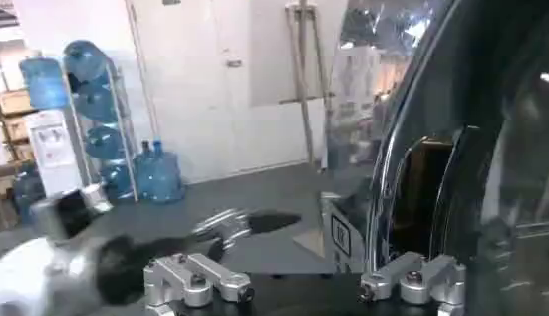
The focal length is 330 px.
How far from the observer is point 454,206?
0.20 metres

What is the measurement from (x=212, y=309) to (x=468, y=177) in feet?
0.54

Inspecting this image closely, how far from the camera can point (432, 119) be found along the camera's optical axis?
7.11 inches

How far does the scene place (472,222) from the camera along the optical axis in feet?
0.65

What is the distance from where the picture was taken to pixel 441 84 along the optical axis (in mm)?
175

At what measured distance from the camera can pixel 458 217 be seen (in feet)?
0.65

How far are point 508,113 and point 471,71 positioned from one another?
0.04m

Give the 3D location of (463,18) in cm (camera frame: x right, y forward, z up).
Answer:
(9.4, 16.2, 6.9)

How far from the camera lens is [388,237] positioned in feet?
0.63

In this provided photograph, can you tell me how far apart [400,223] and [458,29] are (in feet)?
0.36

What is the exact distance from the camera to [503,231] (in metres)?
0.20

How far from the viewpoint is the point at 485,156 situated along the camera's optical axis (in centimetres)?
19.1

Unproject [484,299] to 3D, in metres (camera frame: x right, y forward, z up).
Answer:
(0.132, 0.201, -0.089)

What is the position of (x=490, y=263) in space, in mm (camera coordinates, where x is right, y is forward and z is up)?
(136, 201, -66)

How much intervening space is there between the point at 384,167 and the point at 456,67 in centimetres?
6.5

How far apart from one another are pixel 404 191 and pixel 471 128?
5.3 centimetres

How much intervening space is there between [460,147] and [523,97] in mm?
44

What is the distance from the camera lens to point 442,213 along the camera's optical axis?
198mm
